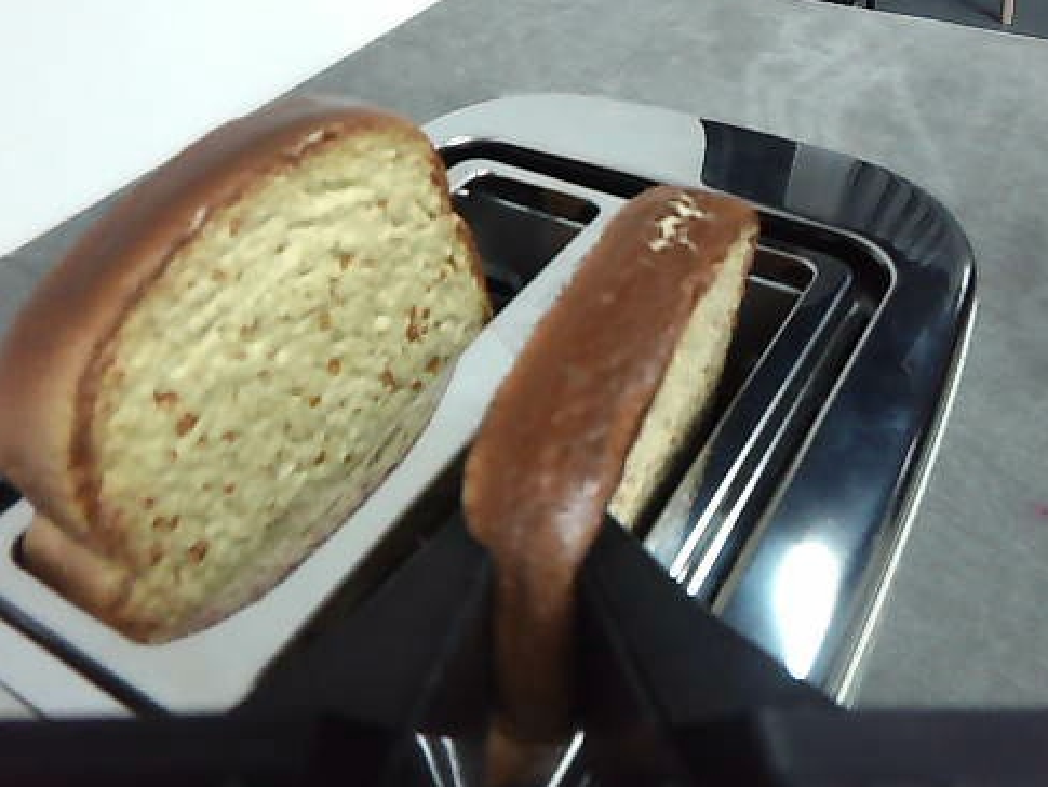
**Question:** Which side edge of the frame is the brown crust at pixel 48,372 farthest from: left or right?
**Answer:** right

**Question:** A person faces the camera. To push the bread at pixel 225,366 toward the brown crust at pixel 48,372, which way should they slide it, their right or left?
**Answer:** right

